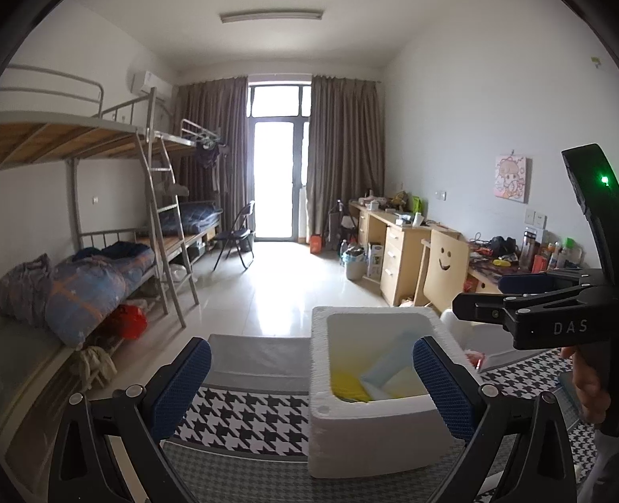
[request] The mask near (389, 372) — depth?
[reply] Estimated at 29.6 cm.
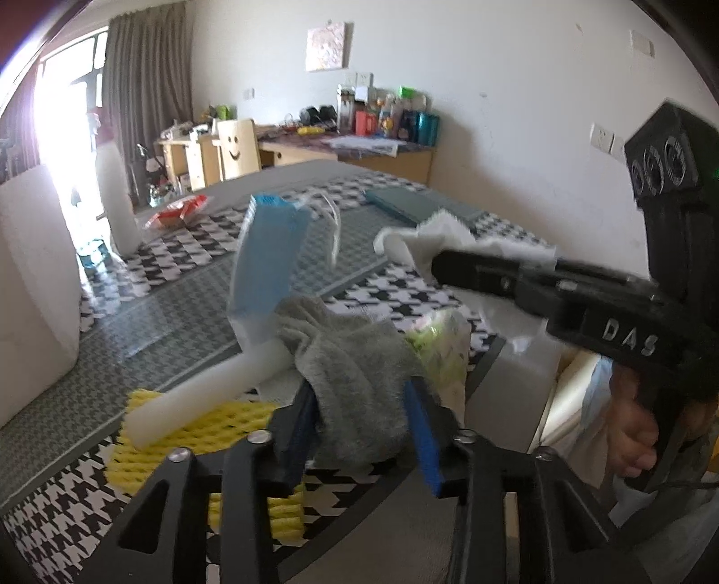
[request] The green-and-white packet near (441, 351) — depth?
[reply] Estimated at 14.0 cm.
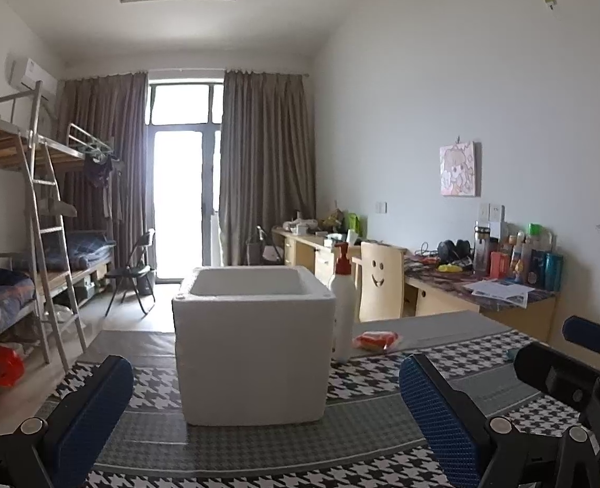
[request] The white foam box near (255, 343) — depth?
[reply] Estimated at 31.8 cm.
